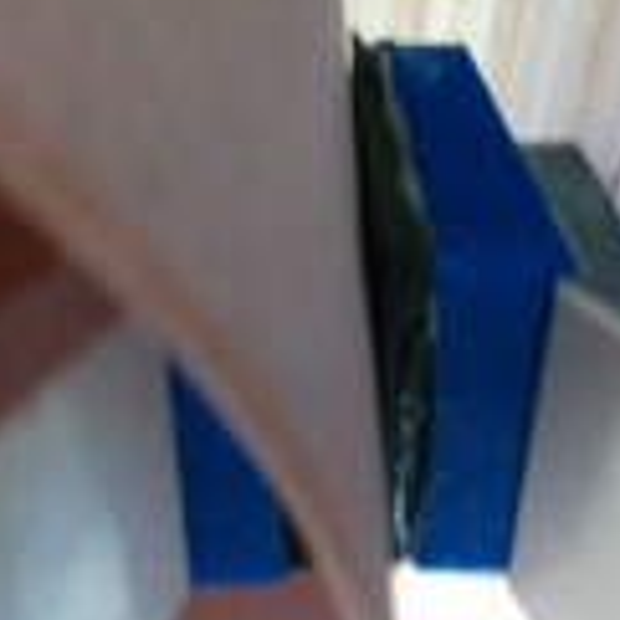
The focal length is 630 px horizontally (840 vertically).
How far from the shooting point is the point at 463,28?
24.55 inches

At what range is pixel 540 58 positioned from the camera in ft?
2.10

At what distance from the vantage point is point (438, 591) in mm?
802

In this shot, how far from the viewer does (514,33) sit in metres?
0.63

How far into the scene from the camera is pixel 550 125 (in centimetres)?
65.9

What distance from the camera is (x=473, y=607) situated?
81.5cm

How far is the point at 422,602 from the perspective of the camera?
2.640 feet

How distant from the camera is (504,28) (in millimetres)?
628

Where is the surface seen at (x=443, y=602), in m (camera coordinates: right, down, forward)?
(0.169, 0.277, 0.808)

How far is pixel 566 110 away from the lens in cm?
65.6
